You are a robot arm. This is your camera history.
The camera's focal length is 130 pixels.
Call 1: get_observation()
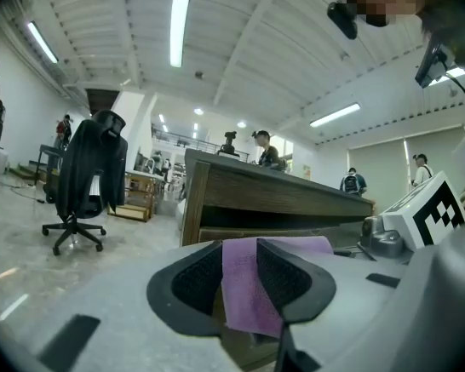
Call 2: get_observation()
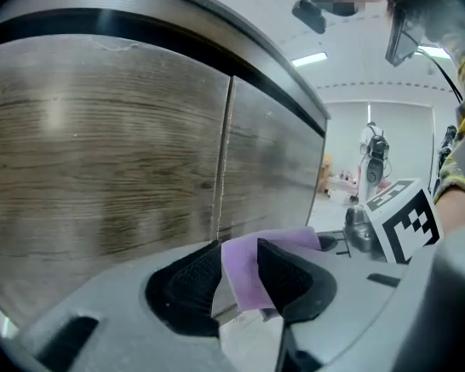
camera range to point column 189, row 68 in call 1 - 1.88 metres
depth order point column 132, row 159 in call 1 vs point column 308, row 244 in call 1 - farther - Point column 132, row 159 in call 1
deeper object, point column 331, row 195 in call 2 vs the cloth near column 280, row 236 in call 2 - Point column 331, row 195 in call 2
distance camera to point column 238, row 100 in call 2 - 0.13 metres
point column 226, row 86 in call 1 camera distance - 2.30 metres
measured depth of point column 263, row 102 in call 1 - 2.62 metres
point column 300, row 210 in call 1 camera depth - 0.22 metres
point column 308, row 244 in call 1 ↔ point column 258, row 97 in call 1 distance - 3.16 metres
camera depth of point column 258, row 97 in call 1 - 2.48 metres
